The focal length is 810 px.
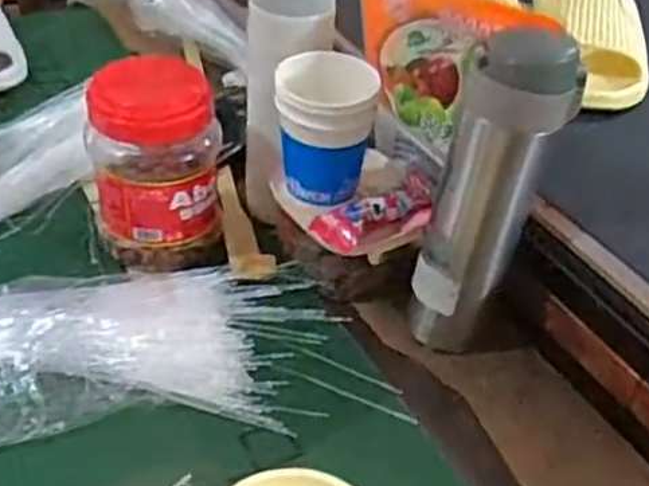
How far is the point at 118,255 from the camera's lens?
25.05 inches

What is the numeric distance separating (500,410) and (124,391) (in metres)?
0.25

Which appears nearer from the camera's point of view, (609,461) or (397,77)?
(609,461)

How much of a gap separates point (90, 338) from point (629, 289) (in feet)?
1.14

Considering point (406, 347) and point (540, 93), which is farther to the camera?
point (406, 347)

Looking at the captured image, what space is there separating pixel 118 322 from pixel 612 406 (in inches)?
13.31

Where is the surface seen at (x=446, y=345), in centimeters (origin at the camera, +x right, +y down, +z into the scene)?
(8.9, 7.5, 58.1)

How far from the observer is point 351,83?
1.853 feet

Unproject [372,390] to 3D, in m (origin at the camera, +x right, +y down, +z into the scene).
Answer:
(0.033, 0.098, 0.537)

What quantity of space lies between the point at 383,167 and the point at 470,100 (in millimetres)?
176

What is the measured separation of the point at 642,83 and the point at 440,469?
0.39 metres

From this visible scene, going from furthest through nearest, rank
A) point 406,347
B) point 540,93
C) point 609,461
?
point 406,347
point 609,461
point 540,93

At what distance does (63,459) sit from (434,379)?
0.822 ft

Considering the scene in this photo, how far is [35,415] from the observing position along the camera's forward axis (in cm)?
50.7

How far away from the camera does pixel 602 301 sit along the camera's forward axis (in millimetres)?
531

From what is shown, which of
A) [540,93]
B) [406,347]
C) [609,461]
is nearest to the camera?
[540,93]

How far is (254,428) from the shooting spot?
51.1 cm

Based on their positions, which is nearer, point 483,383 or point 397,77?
point 483,383

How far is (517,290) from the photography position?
23.61 inches

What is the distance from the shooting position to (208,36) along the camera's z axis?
975 millimetres

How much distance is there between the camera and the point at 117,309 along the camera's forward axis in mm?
543

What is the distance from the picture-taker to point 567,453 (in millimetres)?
528

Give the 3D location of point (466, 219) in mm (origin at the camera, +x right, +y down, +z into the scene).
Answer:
(96, -15, 541)
